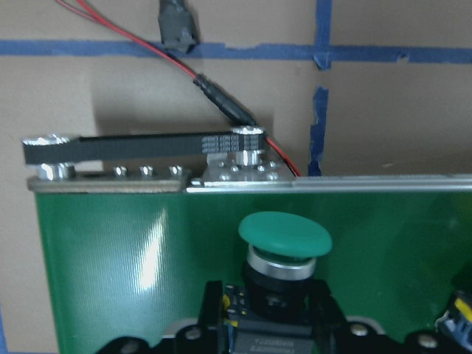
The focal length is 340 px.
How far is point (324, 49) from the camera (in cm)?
22.3
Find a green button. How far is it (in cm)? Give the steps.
Pixel: (282, 234)
Endpoints: (239, 226), (331, 242)
Apparent size = √((331 − 239)² + (242 − 226)²) = 93 px
Real size ≈ 4.1 cm
Depth = focal length × real size ÷ apparent size = 340 × 4.1 ÷ 93 = 15.0 cm
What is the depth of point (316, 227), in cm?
15.2
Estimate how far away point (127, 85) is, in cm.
22.8
